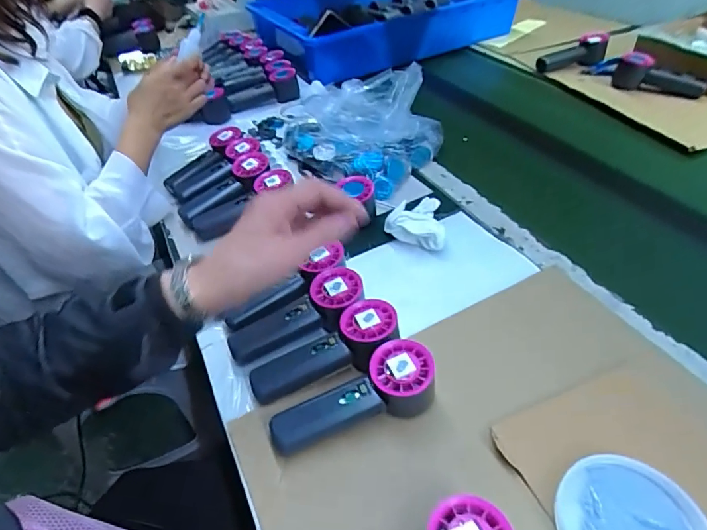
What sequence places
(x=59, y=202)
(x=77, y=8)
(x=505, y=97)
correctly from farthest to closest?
(x=77, y=8)
(x=505, y=97)
(x=59, y=202)

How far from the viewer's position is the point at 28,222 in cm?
50.3

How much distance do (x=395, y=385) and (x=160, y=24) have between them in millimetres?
1579

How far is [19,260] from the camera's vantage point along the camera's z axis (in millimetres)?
548

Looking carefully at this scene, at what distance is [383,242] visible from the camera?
594mm

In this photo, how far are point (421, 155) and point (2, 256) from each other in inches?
24.35

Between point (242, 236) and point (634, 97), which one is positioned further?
point (634, 97)

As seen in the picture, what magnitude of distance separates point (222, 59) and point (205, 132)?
0.31 metres

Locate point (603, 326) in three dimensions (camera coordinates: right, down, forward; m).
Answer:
(0.295, 0.073, 0.532)

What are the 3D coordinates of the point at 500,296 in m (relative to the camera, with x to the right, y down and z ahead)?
(0.179, 0.039, 0.544)

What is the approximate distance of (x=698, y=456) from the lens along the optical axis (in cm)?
36.7

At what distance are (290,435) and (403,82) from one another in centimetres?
60.0

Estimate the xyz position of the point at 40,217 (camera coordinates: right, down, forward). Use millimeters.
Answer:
(-372, -56, 501)

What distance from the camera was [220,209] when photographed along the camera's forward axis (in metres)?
0.62

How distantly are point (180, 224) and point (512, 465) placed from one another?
0.53m

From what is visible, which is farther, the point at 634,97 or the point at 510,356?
the point at 634,97

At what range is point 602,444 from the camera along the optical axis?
368 millimetres

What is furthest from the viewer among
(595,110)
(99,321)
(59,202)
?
(595,110)

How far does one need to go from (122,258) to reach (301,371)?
11.90 inches

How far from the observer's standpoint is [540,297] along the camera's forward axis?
533mm

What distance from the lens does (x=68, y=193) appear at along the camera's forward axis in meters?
0.53

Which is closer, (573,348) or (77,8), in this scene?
(573,348)

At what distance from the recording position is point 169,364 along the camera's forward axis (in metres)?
0.31
